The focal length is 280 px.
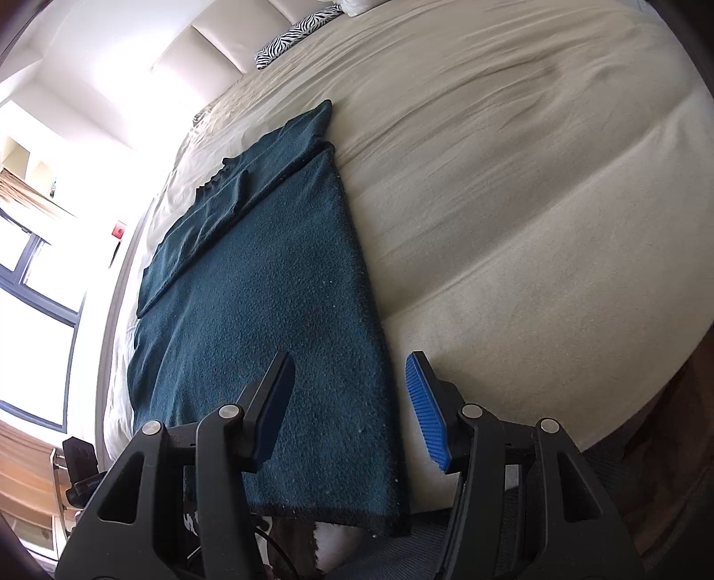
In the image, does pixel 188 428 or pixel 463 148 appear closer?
pixel 188 428

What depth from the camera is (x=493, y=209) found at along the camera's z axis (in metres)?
0.165

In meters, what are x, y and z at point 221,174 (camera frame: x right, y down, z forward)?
(-0.269, -0.228, 0.499)

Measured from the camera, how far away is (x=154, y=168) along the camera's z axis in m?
1.836

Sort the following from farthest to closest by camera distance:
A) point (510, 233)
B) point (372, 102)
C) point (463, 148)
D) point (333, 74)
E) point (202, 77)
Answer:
point (202, 77) > point (333, 74) > point (372, 102) > point (463, 148) > point (510, 233)

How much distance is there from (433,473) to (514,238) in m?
0.146

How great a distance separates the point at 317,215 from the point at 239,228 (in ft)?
0.491

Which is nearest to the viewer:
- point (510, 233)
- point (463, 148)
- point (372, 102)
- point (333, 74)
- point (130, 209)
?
point (510, 233)

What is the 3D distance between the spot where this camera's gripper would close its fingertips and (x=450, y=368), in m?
0.057

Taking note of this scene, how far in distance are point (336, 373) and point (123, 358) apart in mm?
671

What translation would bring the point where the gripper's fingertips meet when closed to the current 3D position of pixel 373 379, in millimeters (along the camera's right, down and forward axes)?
(13, 22, 28)

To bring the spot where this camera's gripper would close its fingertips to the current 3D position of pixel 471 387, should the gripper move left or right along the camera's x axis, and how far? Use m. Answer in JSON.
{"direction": "right", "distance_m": 0.063}

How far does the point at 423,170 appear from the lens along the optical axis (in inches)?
8.48

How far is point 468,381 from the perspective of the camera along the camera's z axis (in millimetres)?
129

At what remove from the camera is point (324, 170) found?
28.1 cm

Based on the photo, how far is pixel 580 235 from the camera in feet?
0.384

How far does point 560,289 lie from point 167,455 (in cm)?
18.3

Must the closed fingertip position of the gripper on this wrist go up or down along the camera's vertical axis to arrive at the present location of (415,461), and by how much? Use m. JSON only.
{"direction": "down", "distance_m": 0.061}

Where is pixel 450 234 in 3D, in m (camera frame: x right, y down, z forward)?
(0.069, -0.033, 0.178)

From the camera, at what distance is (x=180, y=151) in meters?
1.122

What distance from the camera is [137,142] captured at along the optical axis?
63.75 inches

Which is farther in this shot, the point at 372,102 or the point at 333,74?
the point at 333,74

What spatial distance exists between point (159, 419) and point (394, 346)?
360mm

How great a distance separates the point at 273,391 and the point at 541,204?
0.612 ft

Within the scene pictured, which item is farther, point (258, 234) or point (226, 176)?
point (226, 176)

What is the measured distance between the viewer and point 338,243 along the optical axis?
22.7 centimetres

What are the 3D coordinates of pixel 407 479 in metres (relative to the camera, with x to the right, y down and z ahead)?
(0.031, 0.108, 0.118)
